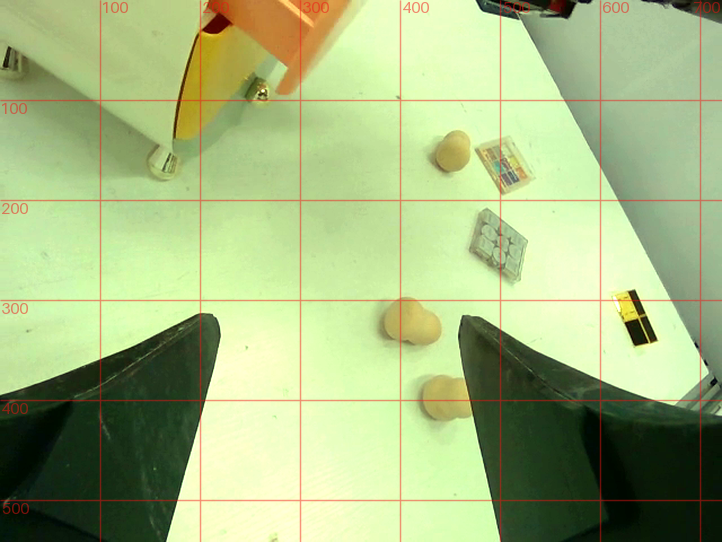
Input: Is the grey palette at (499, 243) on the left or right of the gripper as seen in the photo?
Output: Right
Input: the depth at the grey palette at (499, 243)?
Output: ~51.1 cm
